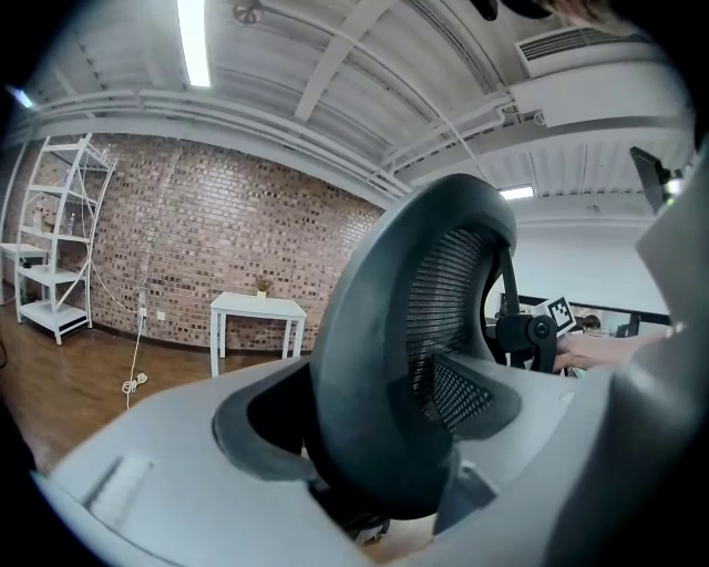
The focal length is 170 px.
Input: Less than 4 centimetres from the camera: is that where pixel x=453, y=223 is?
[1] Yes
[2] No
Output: 2
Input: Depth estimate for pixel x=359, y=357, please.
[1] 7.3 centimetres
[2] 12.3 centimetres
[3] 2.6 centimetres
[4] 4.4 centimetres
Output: 1
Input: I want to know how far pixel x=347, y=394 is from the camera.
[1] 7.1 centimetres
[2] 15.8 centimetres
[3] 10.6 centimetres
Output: 1
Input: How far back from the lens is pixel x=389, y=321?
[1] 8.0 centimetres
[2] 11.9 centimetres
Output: 1
